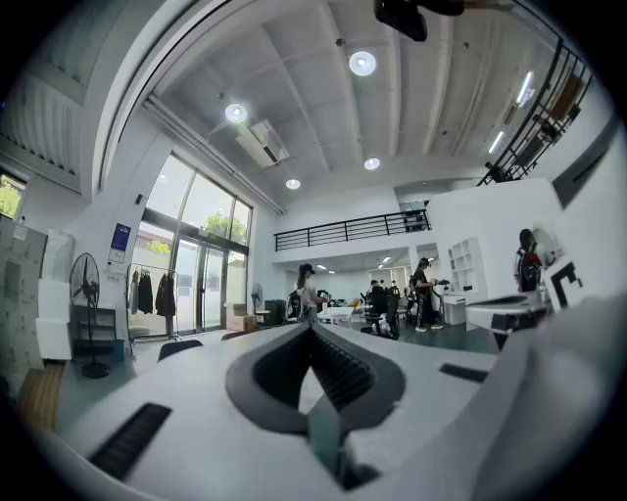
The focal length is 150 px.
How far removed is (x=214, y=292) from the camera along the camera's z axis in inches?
138.89

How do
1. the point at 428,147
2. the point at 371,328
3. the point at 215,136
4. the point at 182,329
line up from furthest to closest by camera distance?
the point at 428,147 > the point at 215,136 > the point at 182,329 > the point at 371,328

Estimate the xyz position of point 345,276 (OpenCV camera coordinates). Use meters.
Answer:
(1.935, 1.504, 8.421)

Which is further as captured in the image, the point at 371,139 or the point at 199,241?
the point at 371,139

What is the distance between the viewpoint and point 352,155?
5024 mm

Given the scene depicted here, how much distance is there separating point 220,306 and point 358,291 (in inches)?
267.51

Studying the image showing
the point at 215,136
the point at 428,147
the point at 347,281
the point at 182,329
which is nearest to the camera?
the point at 182,329

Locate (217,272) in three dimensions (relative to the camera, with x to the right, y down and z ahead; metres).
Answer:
(-2.689, 0.618, 3.742)

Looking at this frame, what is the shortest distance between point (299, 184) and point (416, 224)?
4.437 m

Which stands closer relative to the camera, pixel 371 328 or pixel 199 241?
pixel 371 328

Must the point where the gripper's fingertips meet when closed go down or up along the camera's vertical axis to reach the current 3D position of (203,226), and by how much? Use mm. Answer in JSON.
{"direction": "up", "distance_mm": 713}

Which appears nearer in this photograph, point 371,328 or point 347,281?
point 371,328

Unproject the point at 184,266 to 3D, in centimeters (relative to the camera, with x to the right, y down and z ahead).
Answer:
(-302.1, 37.9, 286.0)

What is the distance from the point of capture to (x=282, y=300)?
197.91 inches

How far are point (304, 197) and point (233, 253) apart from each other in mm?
3738

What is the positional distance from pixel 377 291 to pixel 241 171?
5.349 metres

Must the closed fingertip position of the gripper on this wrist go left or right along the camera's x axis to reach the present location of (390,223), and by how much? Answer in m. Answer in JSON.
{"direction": "right", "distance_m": 2.785}

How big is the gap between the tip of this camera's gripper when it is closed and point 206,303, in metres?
4.367

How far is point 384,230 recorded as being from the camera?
4.883 meters

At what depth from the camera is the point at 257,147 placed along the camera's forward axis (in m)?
3.526

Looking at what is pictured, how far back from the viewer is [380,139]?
433.6cm

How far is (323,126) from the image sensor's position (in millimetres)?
3933

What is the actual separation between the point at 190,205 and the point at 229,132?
2425mm

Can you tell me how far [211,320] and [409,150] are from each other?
8.852 metres

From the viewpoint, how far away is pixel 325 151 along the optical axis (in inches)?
190.56

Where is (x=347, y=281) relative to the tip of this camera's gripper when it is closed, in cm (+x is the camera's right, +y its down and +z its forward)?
(202.3, 172.1, 820.0)

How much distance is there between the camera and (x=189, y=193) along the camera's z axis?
305.9 cm
